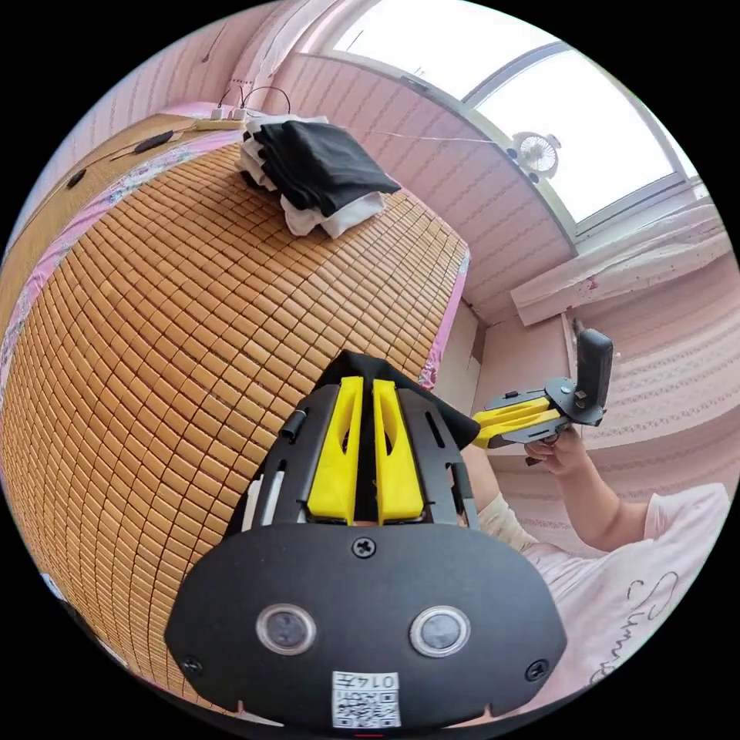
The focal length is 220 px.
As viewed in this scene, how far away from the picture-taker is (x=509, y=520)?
1.155 feet

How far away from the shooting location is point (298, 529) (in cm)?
4.9
